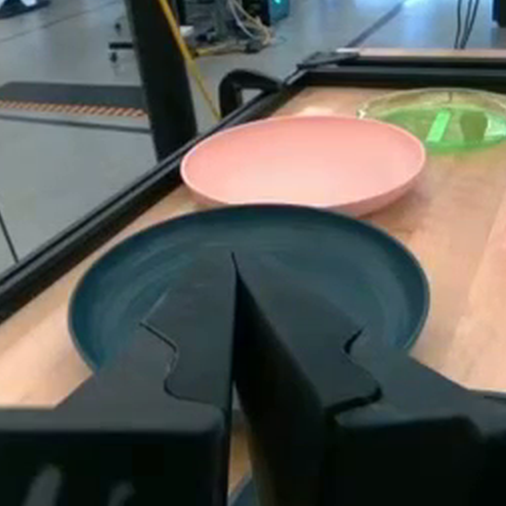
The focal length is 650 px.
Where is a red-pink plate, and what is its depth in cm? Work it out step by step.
Pixel: (327, 163)
Endpoints: (187, 154), (421, 171)
Apparent size = sqrt((421 - 187)^2 + (171 - 154)^2) = 235 px
Physical size ≈ 19.2 cm
Distance from the camera = focal length * physical size / apparent size = 650 * 19.2 / 235 = 53.1 cm
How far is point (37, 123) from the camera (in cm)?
362.1
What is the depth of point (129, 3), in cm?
174.3
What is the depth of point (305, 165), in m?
0.568
